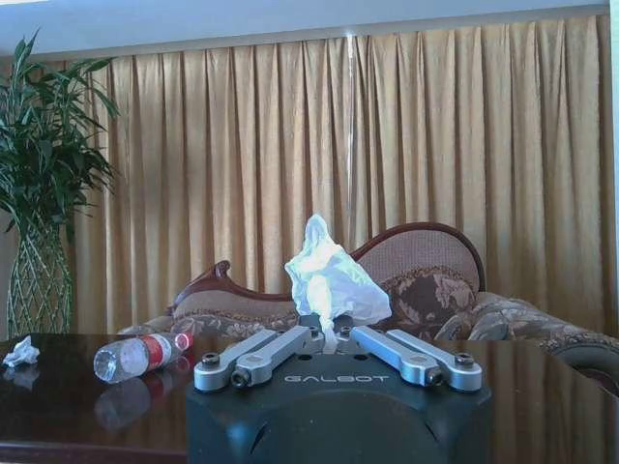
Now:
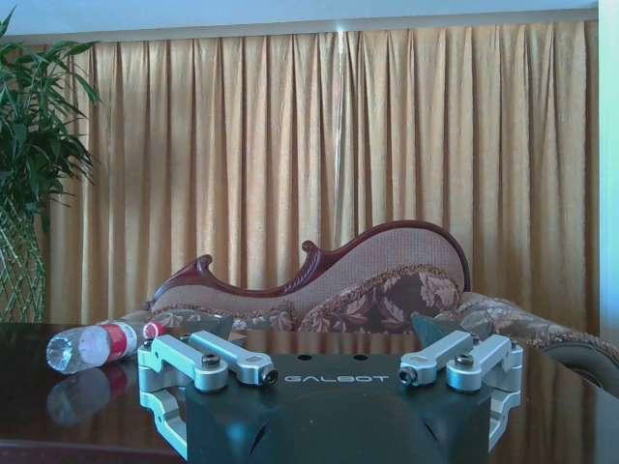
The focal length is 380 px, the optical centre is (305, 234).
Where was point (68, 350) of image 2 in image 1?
[112, 362]
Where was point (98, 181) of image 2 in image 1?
[118, 191]
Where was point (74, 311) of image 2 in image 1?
[100, 318]
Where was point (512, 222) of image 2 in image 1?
[526, 221]
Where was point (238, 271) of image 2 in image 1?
[255, 275]
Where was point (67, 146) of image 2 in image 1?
[89, 159]
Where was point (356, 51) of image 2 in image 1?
[365, 55]
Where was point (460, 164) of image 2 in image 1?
[473, 164]
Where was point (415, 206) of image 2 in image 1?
[428, 208]
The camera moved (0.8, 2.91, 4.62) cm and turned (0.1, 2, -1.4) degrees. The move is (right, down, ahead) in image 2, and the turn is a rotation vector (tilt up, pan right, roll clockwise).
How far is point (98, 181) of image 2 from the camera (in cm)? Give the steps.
Match in image 1: (118, 191)
Lens distortion: small
With the camera's turn undone = (118, 191) rotated by (-0.1, -2, 1.4) degrees = (102, 186)
Parallax in y = 186 - 181 = 5 px, too small to triangulate
Depth ~ 265.0 cm
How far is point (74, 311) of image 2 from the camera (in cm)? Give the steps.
Match in image 1: (100, 318)
Lens distortion: small
With the camera's turn undone = (100, 318) rotated by (-0.1, -2, 1.4) degrees = (80, 315)
Parallax in x = 80 - 74 = 6 px, too small to triangulate
Depth ~ 265.4 cm
